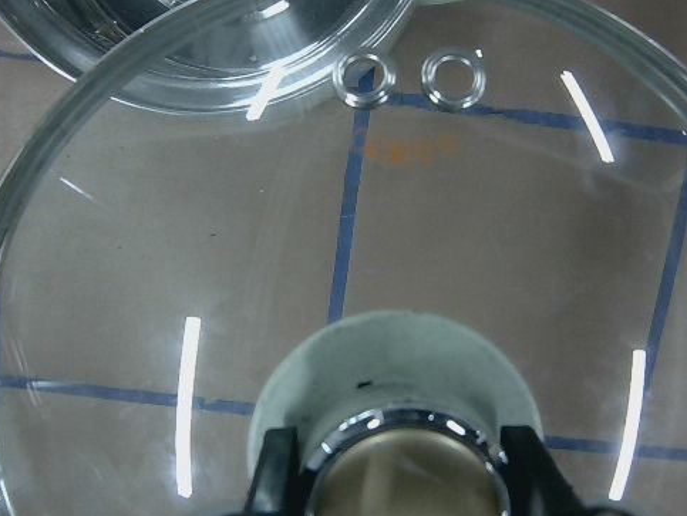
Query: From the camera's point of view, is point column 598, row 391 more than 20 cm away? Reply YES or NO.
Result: YES
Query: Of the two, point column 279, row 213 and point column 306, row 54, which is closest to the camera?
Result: Point column 306, row 54, it seems.
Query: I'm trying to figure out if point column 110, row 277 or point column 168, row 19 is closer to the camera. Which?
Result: point column 168, row 19
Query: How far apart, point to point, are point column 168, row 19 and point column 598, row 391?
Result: Roughly 42.5 cm in a straight line.
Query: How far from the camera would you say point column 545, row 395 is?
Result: The camera is 49.3 cm from point column 545, row 395.
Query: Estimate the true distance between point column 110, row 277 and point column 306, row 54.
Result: Estimated: 20.4 cm.
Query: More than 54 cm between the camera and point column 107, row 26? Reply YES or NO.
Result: NO
